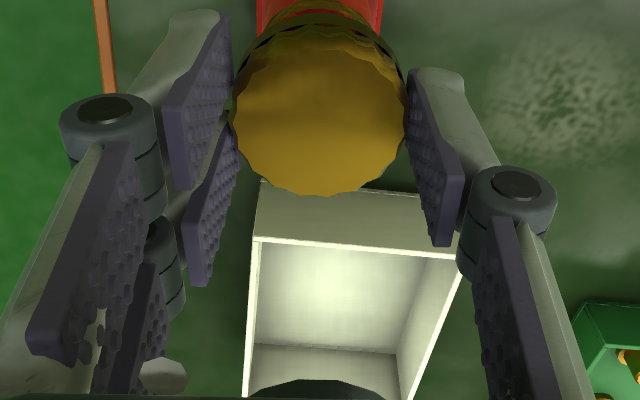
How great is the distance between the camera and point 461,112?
0.400 feet

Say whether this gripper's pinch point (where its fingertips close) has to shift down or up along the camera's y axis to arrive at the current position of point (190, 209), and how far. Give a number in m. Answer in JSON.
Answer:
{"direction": "down", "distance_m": 0.018}

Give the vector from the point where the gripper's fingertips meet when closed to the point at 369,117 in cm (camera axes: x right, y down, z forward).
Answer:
(1.2, -0.4, 0.2)

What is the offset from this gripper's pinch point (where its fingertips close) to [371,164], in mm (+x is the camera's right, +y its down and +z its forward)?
(13, 7, 11)

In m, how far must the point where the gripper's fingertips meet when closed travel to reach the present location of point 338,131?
0.007

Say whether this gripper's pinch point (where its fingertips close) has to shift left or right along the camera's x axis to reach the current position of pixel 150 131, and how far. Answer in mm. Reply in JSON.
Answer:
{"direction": "left", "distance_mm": 28}

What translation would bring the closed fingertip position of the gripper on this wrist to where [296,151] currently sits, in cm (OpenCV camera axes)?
(-0.6, 0.4, 0.8)

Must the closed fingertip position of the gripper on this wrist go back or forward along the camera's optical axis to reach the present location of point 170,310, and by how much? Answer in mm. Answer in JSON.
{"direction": "back", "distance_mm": 19}

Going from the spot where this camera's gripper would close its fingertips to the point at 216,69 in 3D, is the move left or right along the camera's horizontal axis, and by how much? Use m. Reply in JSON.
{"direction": "left", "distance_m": 0.022}

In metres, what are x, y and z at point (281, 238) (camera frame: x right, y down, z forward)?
(-0.016, 0.016, 0.226)

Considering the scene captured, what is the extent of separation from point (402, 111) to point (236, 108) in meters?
0.039

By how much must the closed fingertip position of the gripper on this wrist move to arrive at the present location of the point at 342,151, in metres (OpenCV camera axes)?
(0.006, 0.004, 0.008)

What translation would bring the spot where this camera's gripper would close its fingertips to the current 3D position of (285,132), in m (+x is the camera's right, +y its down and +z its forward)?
(-0.008, -0.001, 0.005)

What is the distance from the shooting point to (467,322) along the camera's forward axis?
12.55 inches

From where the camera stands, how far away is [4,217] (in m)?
1.318

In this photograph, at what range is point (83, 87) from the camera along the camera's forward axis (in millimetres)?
1109

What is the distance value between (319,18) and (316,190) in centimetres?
4.3

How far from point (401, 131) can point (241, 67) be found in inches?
1.75

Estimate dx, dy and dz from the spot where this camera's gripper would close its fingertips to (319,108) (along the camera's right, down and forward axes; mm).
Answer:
(0, -6, 1)

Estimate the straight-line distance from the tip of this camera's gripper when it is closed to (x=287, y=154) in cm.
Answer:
1.3
